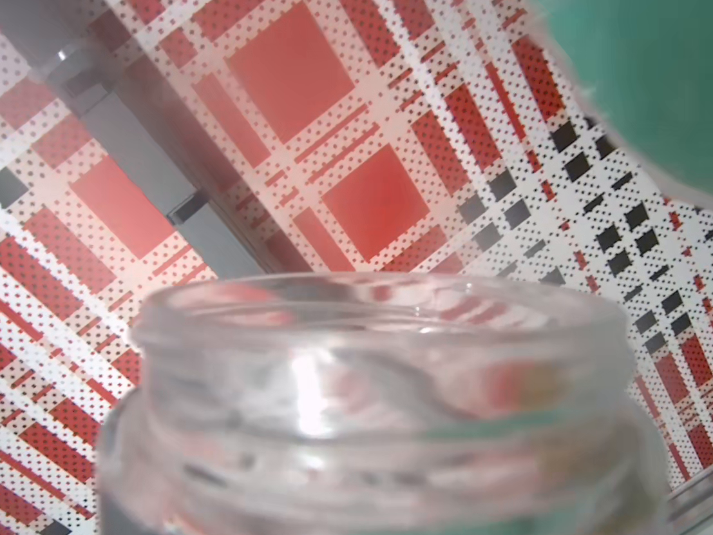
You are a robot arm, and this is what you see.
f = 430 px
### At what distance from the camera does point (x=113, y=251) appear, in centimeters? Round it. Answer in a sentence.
In this image, the depth of point (x=113, y=251) is roughly 35 cm.

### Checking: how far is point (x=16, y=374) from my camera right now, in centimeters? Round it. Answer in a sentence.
The camera is separated from point (x=16, y=374) by 37 cm.

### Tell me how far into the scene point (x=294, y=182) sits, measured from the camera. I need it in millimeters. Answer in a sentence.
From where the picture was taken, point (x=294, y=182) is about 358 mm away.

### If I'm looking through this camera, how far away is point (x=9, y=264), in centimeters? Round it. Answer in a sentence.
The distance between the lens and point (x=9, y=264) is 34 cm.

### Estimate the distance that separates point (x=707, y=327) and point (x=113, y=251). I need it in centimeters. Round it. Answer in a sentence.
distance from point (x=707, y=327) to point (x=113, y=251) is roughly 60 cm

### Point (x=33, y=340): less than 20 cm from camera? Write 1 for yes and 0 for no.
0

